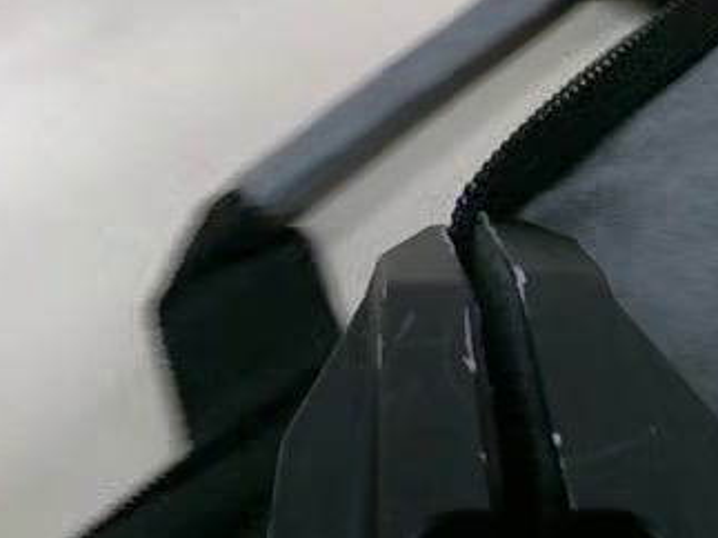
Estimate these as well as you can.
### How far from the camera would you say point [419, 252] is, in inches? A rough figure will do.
3 in

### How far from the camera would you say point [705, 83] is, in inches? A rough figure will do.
4 in

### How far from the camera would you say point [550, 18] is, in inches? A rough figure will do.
8 in

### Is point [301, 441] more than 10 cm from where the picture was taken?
No

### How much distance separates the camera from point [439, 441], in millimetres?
62 mm

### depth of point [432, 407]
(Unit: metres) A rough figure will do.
0.06 m

